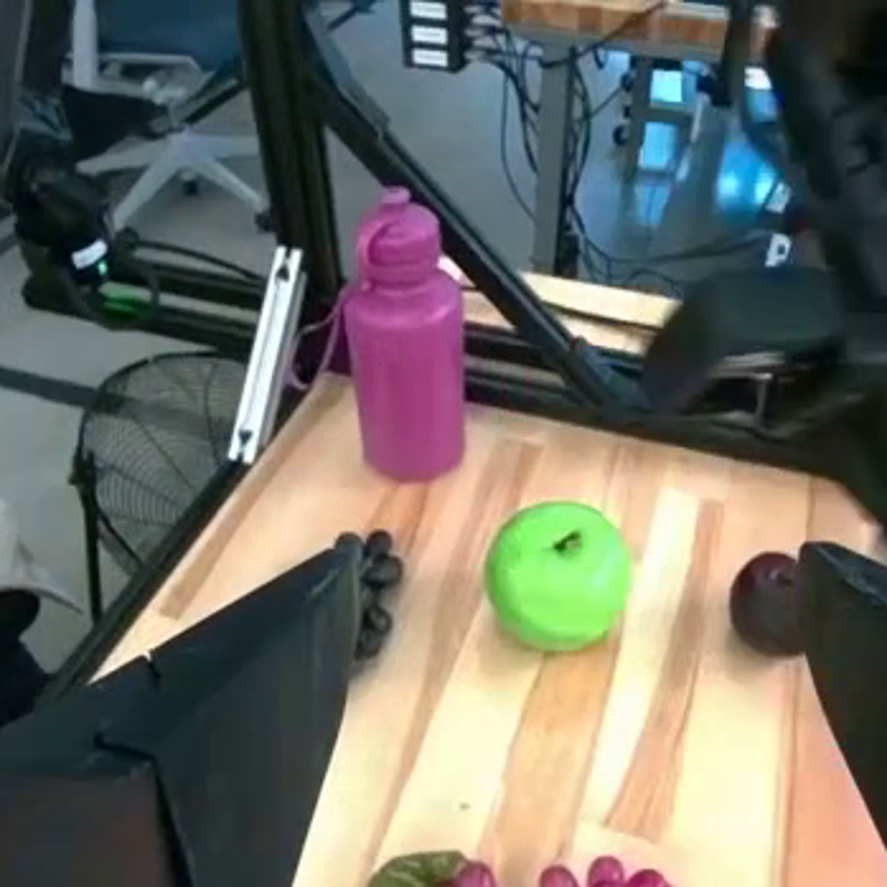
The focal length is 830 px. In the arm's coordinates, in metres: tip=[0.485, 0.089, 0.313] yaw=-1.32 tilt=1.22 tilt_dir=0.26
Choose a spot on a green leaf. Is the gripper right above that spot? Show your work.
Green leaf: at (410, 878)
Going straight down, the gripper lands: below the picture
Error right in the picture ≈ -0.060 m
Error up in the picture ≈ 0.073 m
Picture right, in the arm's axes = (cos(yaw), sin(yaw)) = (cos(-1.32), sin(-1.32)) = (0.248, -0.969)
Picture up, in the arm's axes = (-sin(yaw), cos(yaw)) = (0.969, 0.248)
Move = error right × picture right + error up × picture up = -0.060 × (0.248, -0.969) + 0.073 × (0.969, 0.248) = (0.056, 0.076) m
Goal = tip + move = (0.485, 0.089) + (0.056, 0.076) = (0.541, 0.165) m
Length of the move = √(0.056² + 0.076²) = 0.094 m
Lined up (within 0.02 m)? 0.094 ≥ 0.02, so no
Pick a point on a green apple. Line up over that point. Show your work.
Green apple: at (557, 555)
Going straight down, the gripper lands: below the picture
Error right in the picture ≈ 0.006 m
Error up in the picture ≈ 0.222 m
Picture right, in the arm's axes = (cos(yaw), sin(yaw)) = (cos(-1.32), sin(-1.32)) = (0.248, -0.969)
Picture up, in the arm's axes = (-sin(yaw), cos(yaw)) = (0.969, 0.248)
Move = error right × picture right + error up × picture up = 0.006 × (0.248, -0.969) + 0.222 × (0.969, 0.248) = (0.217, 0.049) m
Goal = tip + move = (0.485, 0.089) + (0.217, 0.049) = (0.702, 0.138) m
Length of the move = √(0.217² + 0.049²) = 0.222 m
Lined up already (within 0.02 m)? 0.222 ≥ 0.02, so no
